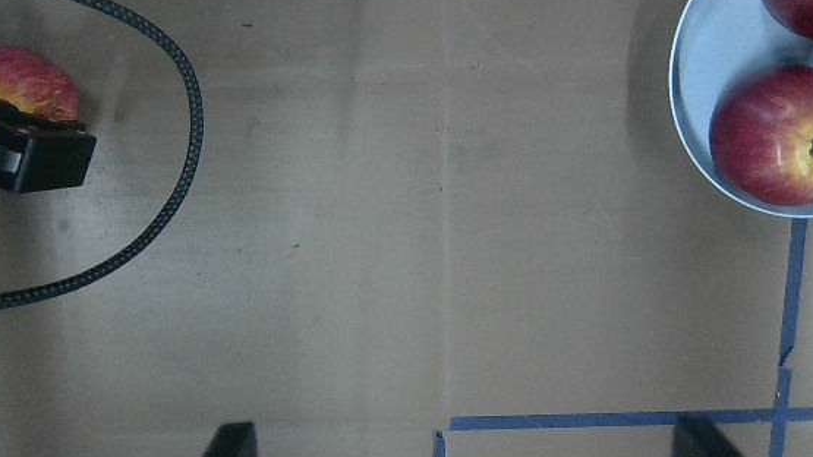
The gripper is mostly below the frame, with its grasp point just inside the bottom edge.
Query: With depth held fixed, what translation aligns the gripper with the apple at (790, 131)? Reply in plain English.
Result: Before approaching the apple at (790, 131), the arm must first move 0.190 metres to the right and 0.069 metres up.
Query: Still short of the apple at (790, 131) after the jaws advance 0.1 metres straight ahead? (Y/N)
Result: Y
